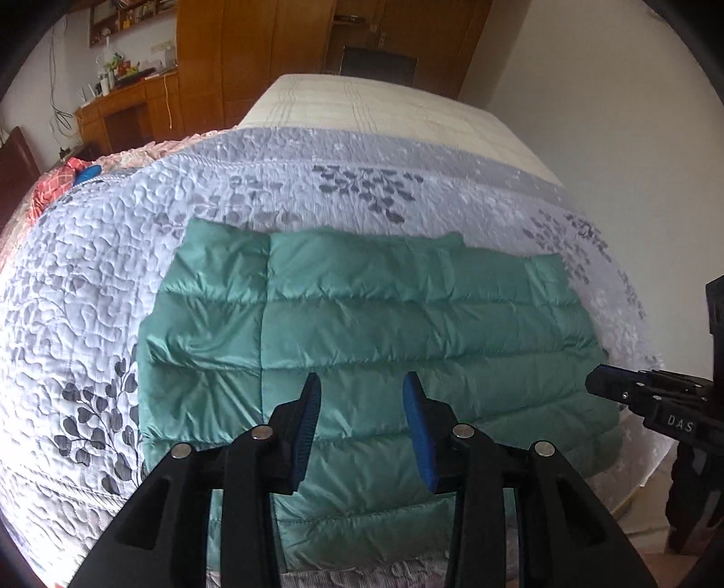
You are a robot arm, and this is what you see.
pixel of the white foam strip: not visible
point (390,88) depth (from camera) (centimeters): 79.0
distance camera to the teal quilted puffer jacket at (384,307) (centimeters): 23.0
